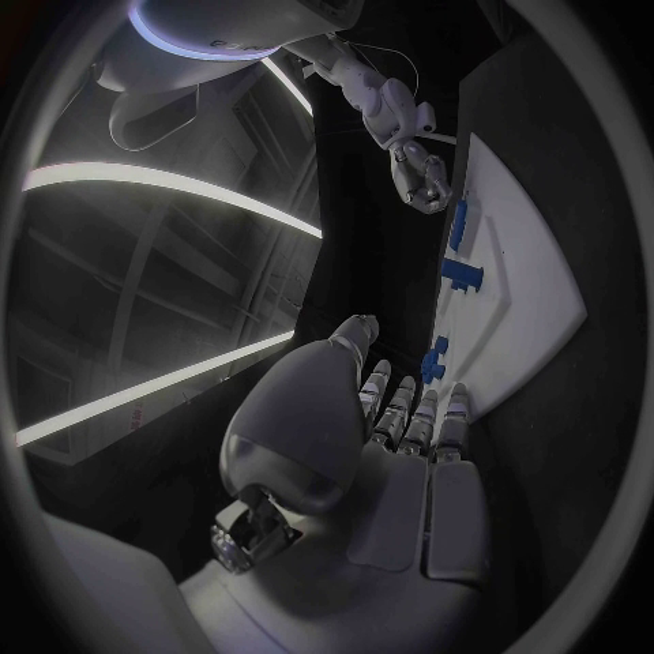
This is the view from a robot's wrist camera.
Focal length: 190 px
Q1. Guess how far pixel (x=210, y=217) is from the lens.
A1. approximately 1.67 m

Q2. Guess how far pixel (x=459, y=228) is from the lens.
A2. approximately 0.18 m

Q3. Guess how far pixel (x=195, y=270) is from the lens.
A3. approximately 1.67 m

